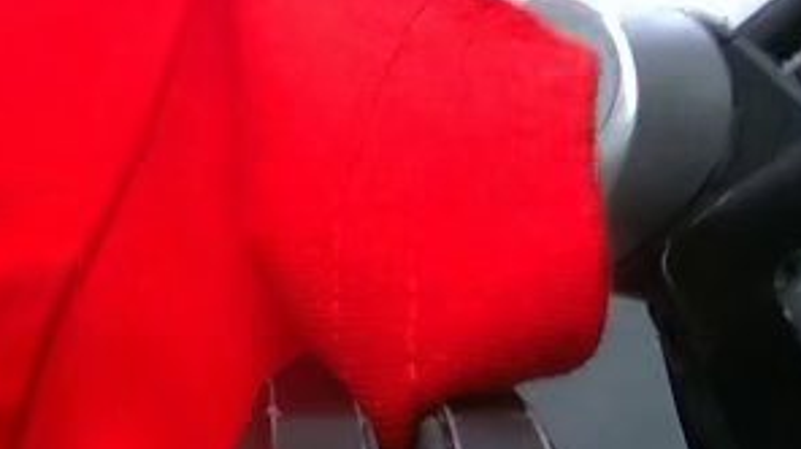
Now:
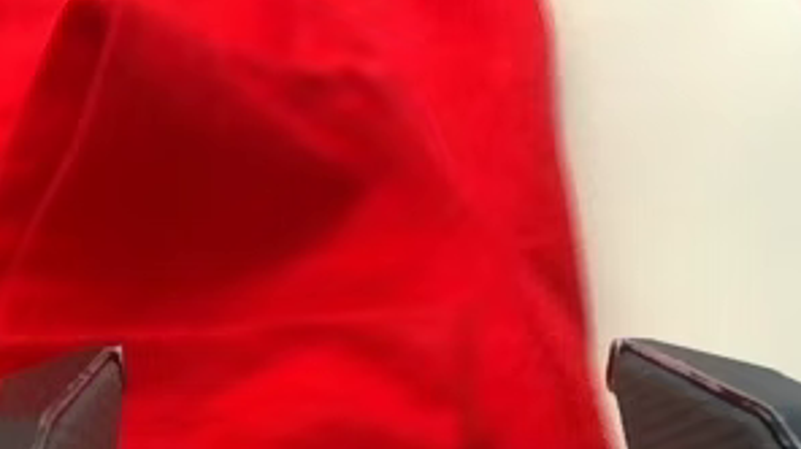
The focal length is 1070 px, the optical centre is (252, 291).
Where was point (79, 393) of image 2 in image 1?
on the gripper
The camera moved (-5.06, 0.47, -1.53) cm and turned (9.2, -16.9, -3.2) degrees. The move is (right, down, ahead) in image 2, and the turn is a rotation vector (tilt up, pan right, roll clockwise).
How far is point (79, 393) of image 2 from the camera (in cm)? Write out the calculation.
Same point in image 1: it moves with the camera, so can't triangulate
Estimated depth ≈ 8.2 cm
